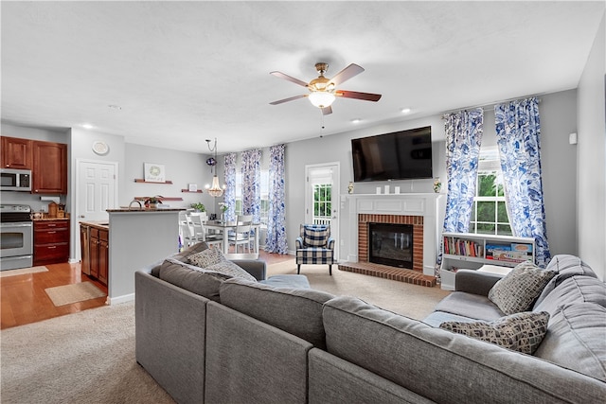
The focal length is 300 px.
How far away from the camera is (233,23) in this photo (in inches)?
91.7

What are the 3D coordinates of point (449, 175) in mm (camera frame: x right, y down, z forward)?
(2210, -400, 4477)

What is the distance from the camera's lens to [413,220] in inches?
192

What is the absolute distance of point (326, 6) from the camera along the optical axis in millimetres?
2104

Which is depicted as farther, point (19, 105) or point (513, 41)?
point (19, 105)

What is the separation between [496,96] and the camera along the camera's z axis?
3.90m

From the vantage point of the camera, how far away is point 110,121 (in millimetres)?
5215

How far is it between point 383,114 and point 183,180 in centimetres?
583

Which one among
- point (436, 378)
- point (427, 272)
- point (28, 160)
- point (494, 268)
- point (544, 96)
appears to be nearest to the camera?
point (436, 378)

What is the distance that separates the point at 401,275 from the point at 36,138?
7.20 m

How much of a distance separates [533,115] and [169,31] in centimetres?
431

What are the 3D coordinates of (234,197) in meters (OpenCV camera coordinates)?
(-1.92, -0.13, 8.28)

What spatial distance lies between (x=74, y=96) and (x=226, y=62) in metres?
2.50

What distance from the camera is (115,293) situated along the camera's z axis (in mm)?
3561

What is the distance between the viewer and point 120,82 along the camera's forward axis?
3.50 metres

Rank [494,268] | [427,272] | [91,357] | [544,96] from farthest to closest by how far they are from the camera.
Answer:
[427,272]
[544,96]
[494,268]
[91,357]

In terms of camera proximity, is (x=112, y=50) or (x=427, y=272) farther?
(x=427, y=272)

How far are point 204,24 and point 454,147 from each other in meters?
3.75

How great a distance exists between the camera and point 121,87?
3.65 m

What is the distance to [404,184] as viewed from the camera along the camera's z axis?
5.12 meters

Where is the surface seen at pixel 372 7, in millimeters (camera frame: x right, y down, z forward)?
(498, -1395, 2119)

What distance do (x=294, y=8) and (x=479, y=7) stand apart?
4.33ft

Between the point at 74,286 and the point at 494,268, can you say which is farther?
the point at 74,286
